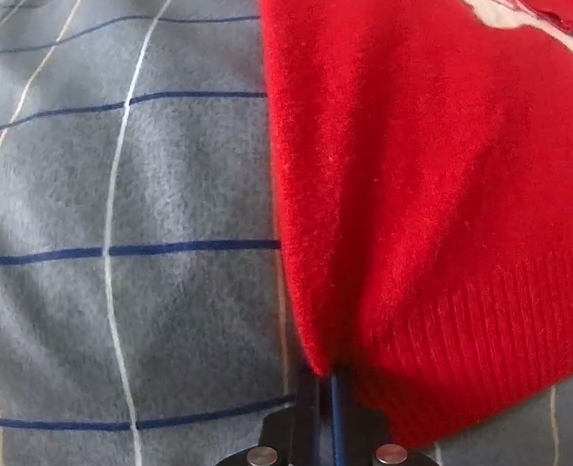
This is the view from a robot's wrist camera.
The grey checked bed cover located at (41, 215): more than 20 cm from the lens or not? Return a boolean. false
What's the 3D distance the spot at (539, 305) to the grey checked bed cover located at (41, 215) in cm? 14.8 cm
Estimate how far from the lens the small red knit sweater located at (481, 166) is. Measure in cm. 11.1 cm
